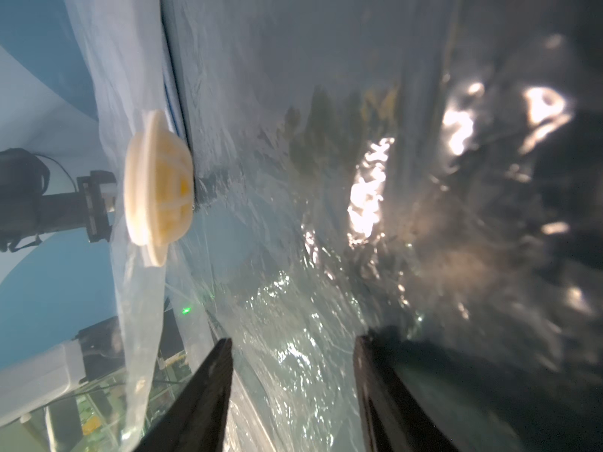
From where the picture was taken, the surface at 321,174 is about 0.086 m away.
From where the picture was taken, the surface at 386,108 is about 0.064 m away.
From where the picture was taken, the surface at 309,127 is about 0.084 m away.
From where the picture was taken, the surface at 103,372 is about 0.331 m away.
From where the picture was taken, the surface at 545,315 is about 0.052 m away.
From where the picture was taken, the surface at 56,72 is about 0.420 m away.
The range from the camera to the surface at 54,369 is 0.304 m.
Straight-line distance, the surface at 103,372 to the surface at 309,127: 0.423 m.
